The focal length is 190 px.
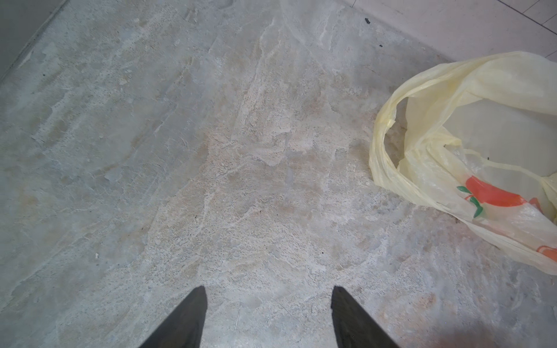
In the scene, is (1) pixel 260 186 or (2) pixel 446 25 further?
(2) pixel 446 25

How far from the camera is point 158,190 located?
214mm

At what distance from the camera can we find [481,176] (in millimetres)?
298

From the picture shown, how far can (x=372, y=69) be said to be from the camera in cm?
30.3

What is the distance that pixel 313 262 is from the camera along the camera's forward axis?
228 mm

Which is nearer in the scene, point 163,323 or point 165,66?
point 163,323

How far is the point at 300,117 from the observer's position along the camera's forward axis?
0.264 m

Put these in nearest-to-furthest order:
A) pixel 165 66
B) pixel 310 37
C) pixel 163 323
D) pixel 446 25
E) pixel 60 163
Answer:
pixel 163 323, pixel 60 163, pixel 165 66, pixel 310 37, pixel 446 25

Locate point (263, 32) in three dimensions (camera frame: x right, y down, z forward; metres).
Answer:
(-0.013, -0.199, 0.281)

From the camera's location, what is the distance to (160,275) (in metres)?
0.198

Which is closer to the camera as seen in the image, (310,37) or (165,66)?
(165,66)

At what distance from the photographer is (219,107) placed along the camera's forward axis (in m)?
0.246

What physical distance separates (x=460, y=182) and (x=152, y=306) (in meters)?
0.388

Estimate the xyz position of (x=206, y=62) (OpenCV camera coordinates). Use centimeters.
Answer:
(-8.7, -14.3, 25.6)

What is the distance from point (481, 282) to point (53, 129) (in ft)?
1.799

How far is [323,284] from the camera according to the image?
0.225 meters

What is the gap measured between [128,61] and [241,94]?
0.140 m

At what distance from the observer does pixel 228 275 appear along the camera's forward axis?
20.9 cm

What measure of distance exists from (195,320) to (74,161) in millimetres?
231

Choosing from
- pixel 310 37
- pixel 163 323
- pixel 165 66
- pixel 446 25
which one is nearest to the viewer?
pixel 163 323

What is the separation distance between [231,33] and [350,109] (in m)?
0.195

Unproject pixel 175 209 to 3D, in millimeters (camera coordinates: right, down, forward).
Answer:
(-106, 31, 213)

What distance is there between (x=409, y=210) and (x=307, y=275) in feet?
0.542
